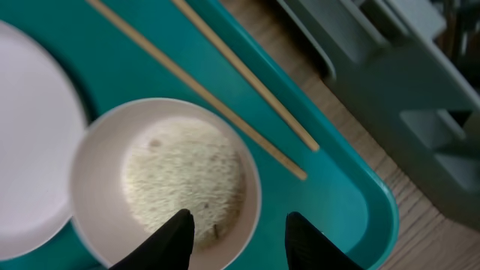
Prompt: how far do the fingers have to go forward to get to the white plate located at (42, 115)
Response: 10.4 cm

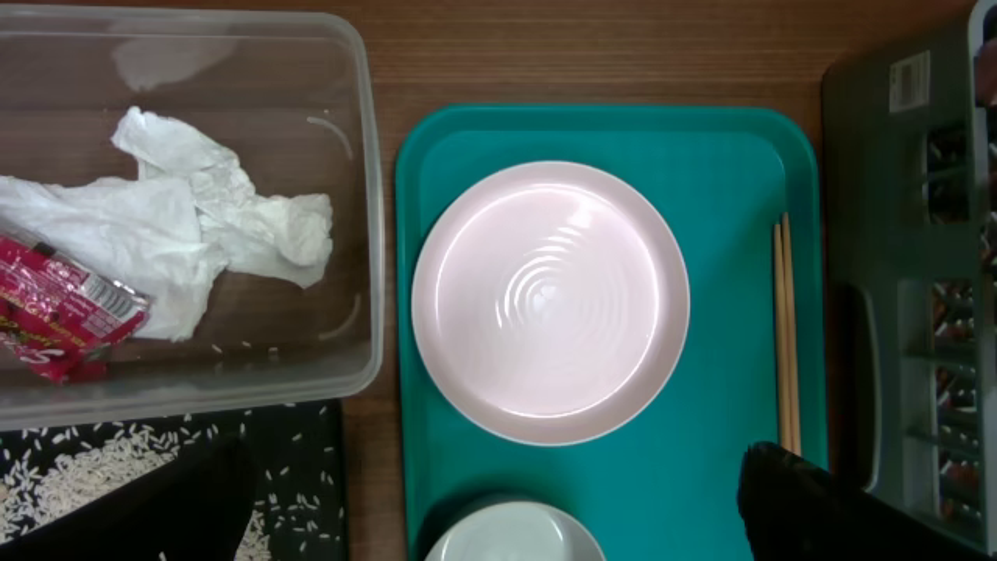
Prompt: how far do the fingers have to go forward to get to the white plate located at (552, 282)
Response: 24.2 cm

